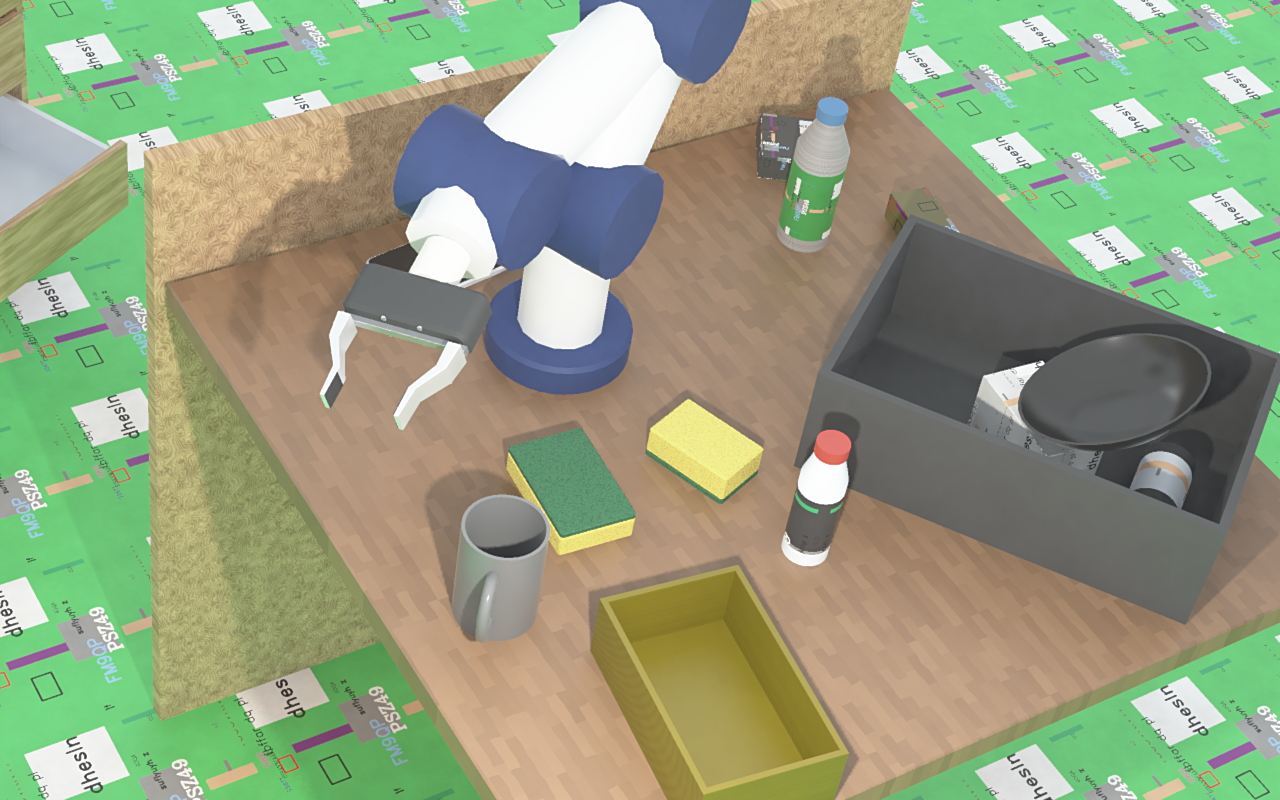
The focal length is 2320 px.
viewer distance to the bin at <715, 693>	1.94 m
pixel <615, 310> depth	2.22 m
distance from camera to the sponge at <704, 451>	2.10 m
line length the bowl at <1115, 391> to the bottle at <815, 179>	0.38 m
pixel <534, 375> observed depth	2.16 m
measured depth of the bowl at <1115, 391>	2.14 m
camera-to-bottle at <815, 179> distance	2.30 m
